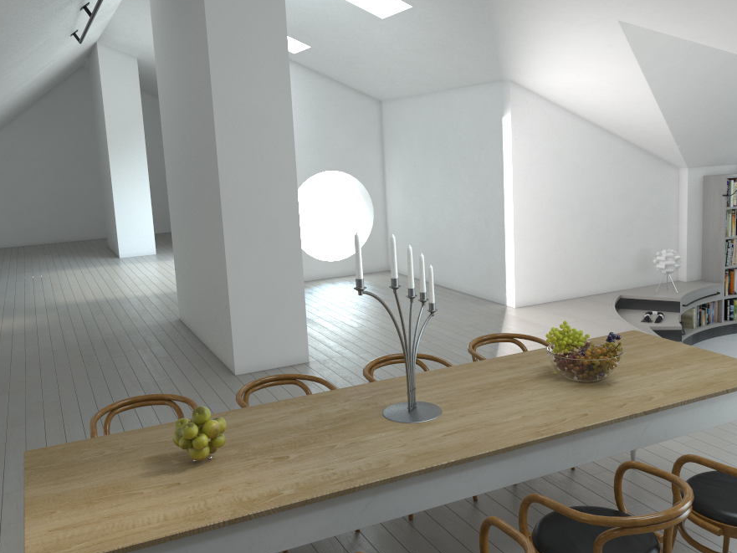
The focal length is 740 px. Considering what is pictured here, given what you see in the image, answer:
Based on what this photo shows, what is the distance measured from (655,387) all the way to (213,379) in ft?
13.7

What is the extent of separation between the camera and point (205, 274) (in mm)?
7368

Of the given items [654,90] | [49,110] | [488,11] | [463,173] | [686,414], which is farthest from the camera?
[49,110]

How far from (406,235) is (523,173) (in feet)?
9.32

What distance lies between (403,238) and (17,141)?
1099 centimetres

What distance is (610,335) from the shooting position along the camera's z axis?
11.9 ft

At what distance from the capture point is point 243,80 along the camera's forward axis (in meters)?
6.34

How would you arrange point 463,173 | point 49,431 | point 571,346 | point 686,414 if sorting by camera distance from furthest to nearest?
point 463,173
point 49,431
point 571,346
point 686,414

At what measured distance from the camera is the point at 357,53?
30.0ft

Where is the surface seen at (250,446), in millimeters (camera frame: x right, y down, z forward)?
(-479, 690, 3040)

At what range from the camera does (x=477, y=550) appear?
3646 mm

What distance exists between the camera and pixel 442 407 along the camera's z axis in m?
3.35

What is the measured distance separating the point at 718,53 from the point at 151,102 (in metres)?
14.7

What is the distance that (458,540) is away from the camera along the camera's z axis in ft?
12.3

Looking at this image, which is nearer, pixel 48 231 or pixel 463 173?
pixel 463 173

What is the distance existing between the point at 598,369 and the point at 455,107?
6.44 m

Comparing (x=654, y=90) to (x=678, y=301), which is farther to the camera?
(x=678, y=301)

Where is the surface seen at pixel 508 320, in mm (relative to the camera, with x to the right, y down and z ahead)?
(1528, 484, 8101)

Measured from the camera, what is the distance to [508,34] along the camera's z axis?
22.8ft

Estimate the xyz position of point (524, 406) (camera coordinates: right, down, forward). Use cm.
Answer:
(70, 58, 331)

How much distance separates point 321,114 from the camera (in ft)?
35.7

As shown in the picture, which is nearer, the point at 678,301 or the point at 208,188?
the point at 208,188

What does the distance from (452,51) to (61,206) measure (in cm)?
1300
